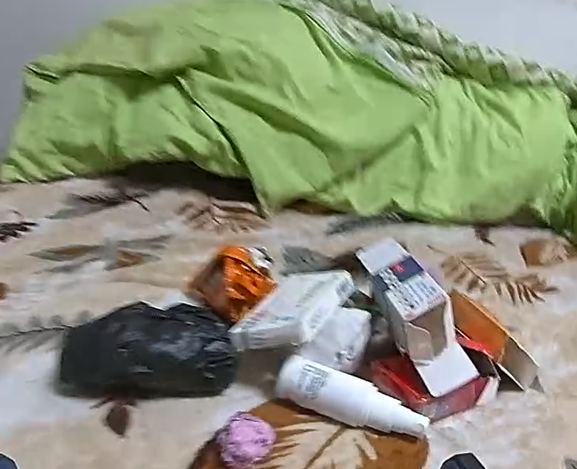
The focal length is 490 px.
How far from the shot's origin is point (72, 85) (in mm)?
744

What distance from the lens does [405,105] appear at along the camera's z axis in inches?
29.63

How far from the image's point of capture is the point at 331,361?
0.32 m

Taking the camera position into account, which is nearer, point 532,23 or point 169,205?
point 169,205

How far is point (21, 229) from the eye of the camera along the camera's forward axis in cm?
56.5

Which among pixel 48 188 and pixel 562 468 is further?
pixel 48 188

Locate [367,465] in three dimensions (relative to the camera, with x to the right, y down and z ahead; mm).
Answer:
(47, 128, 253)

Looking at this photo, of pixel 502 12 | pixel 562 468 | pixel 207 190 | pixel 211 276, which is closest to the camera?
pixel 562 468

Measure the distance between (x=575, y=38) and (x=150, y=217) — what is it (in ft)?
3.70

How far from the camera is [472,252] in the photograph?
0.62 m

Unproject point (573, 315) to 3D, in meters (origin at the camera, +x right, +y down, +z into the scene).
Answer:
(0.315, 0.075, 0.470)

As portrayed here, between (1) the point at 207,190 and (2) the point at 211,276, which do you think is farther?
(1) the point at 207,190

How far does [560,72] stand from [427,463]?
2.946ft

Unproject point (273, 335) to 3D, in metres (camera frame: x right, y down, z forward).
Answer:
(-0.009, 0.061, 0.293)

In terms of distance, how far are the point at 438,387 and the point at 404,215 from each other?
0.47 meters

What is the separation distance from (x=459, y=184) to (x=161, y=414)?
1.995ft

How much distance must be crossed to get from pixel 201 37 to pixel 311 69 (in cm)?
16.9

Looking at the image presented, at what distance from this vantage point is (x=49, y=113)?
28.96 inches

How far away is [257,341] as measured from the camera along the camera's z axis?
0.30m

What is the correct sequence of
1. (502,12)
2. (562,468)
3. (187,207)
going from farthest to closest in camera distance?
(502,12), (187,207), (562,468)

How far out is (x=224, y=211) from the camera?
65.5cm

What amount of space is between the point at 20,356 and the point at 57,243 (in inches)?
9.16

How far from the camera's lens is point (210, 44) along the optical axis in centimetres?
67.7
